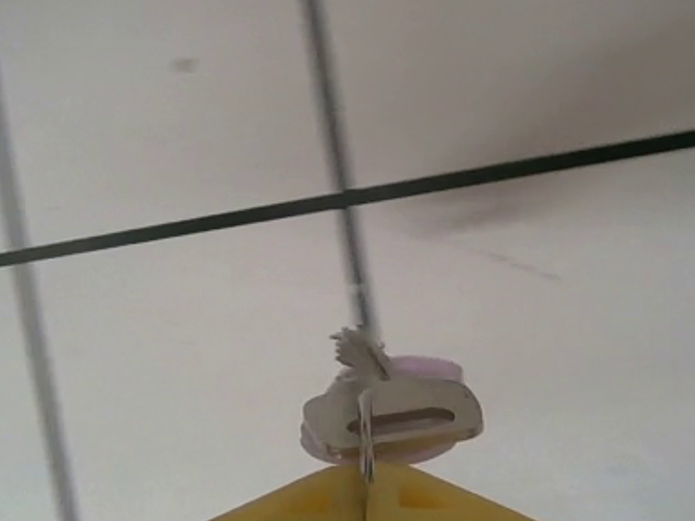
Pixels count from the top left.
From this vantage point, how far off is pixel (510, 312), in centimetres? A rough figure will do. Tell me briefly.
From the lens, pixel (510, 312) is about 17 centimetres away.
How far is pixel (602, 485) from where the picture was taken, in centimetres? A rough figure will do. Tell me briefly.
Pixel (602, 485) sits 17 centimetres from the camera.
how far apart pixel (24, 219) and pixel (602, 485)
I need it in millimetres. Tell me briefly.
The distance separating pixel (24, 219) and pixel (602, 485) is roughly 168 millimetres.
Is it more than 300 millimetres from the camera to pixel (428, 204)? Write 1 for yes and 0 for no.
0
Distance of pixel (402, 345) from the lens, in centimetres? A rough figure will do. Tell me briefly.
The range from the camera to pixel (402, 345) is 18 centimetres.
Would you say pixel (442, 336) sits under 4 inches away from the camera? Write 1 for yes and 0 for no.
0
